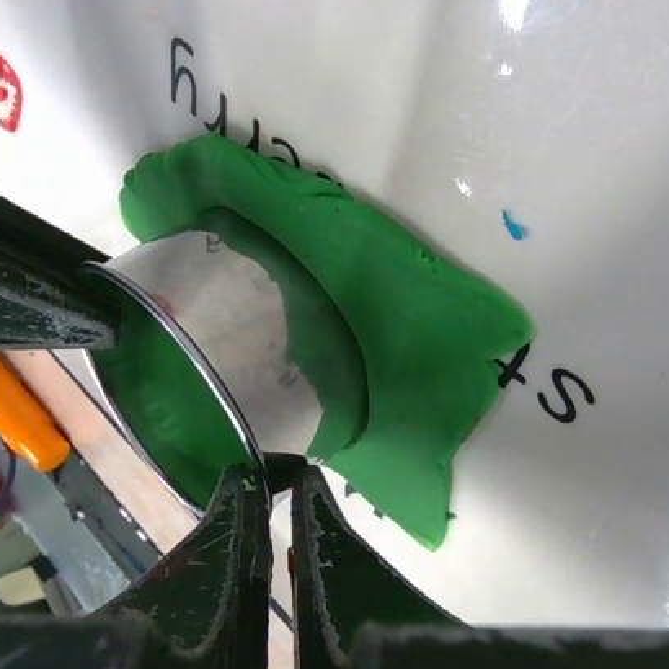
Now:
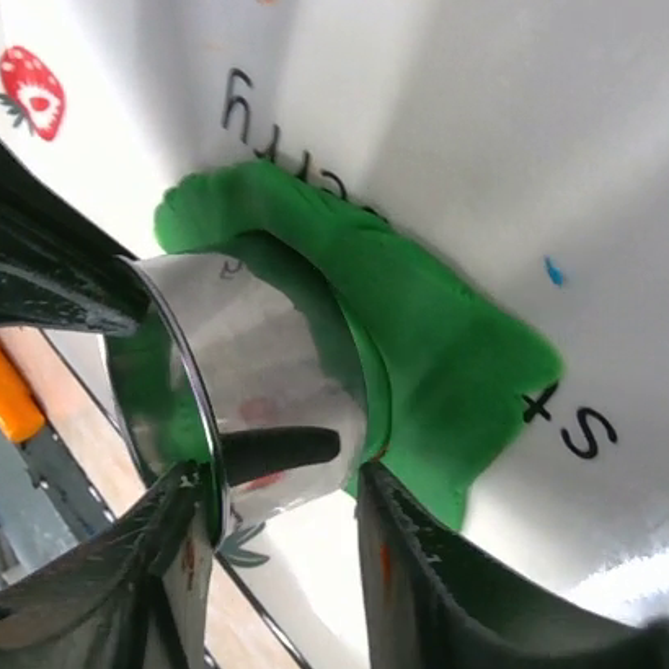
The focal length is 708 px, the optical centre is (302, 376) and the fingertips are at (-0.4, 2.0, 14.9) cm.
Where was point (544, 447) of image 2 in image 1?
[522, 413]
